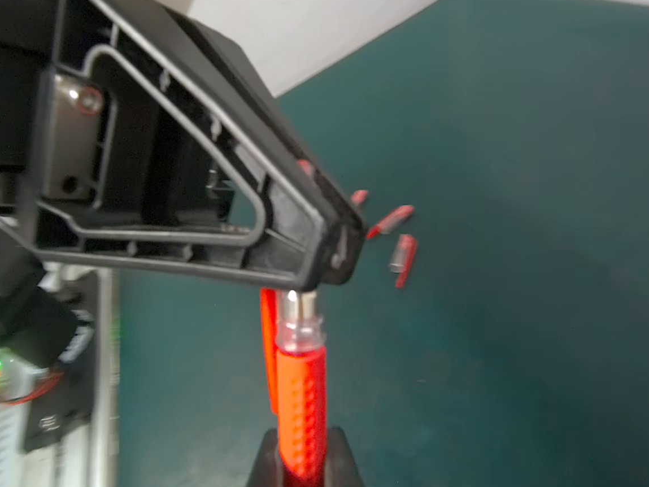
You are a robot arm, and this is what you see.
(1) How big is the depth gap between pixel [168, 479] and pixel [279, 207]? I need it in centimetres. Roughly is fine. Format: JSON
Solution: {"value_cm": 20}
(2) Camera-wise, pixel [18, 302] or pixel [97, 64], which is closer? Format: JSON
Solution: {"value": "pixel [97, 64]"}
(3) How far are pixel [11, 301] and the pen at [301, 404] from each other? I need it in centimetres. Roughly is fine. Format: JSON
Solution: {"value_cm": 35}
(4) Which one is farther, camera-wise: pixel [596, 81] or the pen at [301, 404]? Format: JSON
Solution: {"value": "pixel [596, 81]"}
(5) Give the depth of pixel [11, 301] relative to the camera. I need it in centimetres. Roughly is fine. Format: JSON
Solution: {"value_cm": 31}
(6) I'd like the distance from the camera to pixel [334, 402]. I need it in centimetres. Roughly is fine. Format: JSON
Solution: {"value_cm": 28}
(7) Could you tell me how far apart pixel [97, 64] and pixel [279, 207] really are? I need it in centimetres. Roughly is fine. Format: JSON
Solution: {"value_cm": 6}
